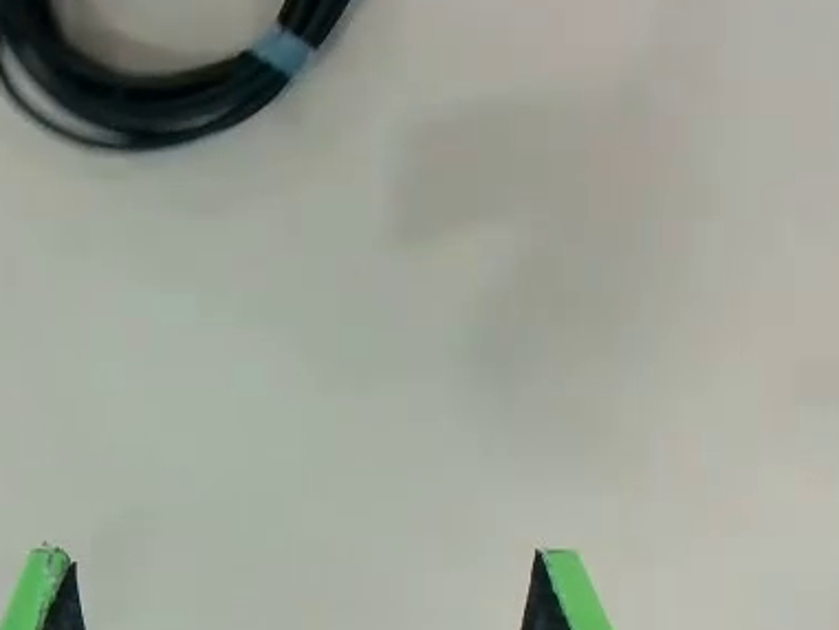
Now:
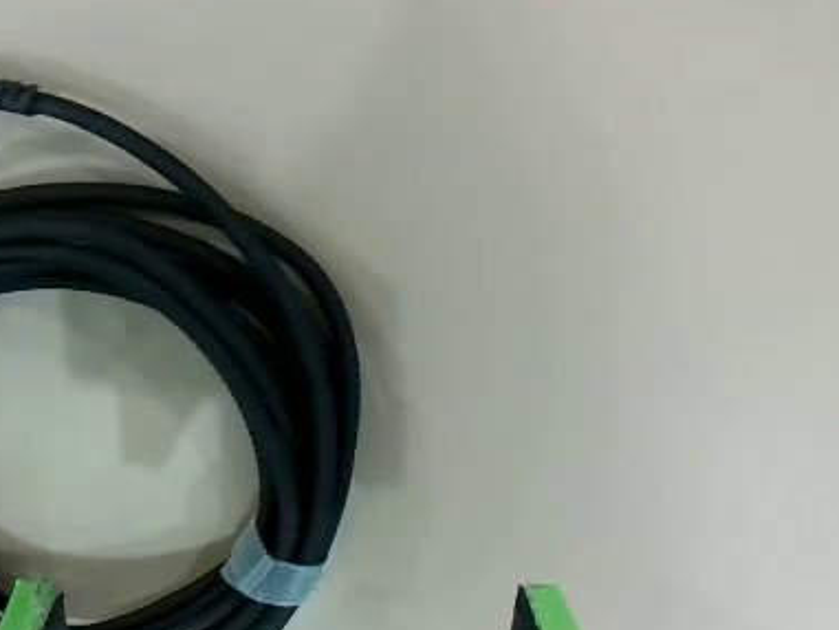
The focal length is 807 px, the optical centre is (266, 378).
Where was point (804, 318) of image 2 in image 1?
[684, 41]
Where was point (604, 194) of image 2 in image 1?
out of view
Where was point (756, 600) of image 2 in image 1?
[624, 266]
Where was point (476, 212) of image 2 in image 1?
out of view
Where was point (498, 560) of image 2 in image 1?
[433, 133]
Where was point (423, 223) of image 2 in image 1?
out of view
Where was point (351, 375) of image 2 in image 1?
out of view
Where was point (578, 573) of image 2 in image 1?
[488, 170]
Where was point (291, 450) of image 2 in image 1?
out of view
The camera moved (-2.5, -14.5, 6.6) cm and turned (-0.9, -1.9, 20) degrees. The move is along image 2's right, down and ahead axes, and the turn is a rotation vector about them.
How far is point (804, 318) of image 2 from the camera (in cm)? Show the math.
Same point in image 1: (684, 41)
Lens distortion: too large to triangulate
Depth ≈ 15.7 cm
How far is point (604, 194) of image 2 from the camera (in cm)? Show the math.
Same point in image 1: out of view, so can't triangulate
Depth ≈ 15.2 cm
